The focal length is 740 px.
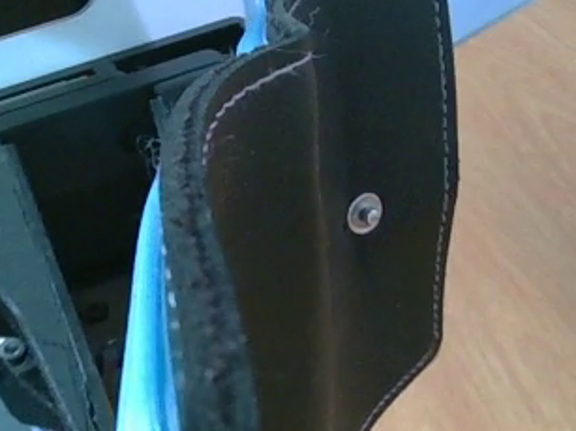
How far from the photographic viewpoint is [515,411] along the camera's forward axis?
0.43 meters

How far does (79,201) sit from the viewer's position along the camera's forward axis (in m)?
0.17

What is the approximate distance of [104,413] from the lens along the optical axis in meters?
0.12

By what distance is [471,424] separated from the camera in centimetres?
43.4

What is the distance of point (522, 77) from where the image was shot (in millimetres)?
628

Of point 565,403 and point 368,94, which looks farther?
point 565,403

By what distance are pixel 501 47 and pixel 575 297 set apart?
277 millimetres

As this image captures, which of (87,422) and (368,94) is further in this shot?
(368,94)

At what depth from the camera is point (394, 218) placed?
5.77 inches

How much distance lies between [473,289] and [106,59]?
36.9cm

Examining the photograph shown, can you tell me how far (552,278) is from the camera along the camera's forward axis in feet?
1.58

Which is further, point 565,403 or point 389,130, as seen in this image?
point 565,403

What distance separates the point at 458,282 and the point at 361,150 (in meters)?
0.39

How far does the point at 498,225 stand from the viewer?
531 millimetres

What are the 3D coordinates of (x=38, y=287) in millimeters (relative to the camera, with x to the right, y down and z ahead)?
(-45, 13, 129)

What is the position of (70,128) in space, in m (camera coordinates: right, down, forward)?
(-0.049, -0.020, 0.162)

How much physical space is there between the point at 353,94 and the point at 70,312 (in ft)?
0.21
